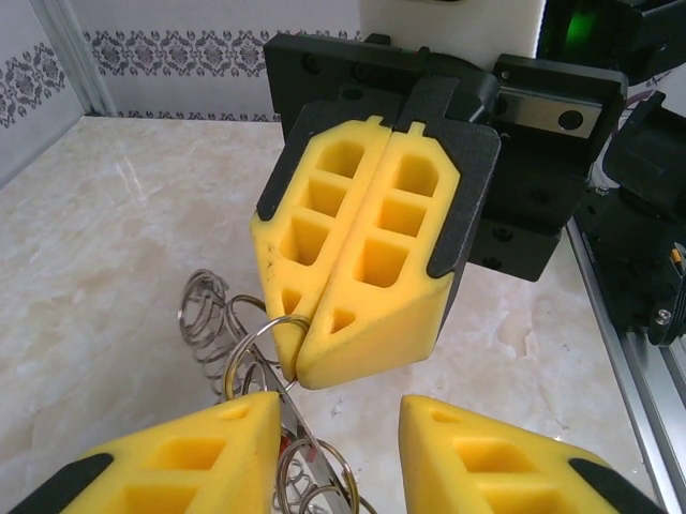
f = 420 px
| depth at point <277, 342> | 3.7 inches. |
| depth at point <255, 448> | 2.9 inches. |
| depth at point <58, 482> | 2.3 inches. |
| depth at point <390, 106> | 4.4 inches. |
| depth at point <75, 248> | 18.3 inches. |
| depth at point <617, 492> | 2.2 inches. |
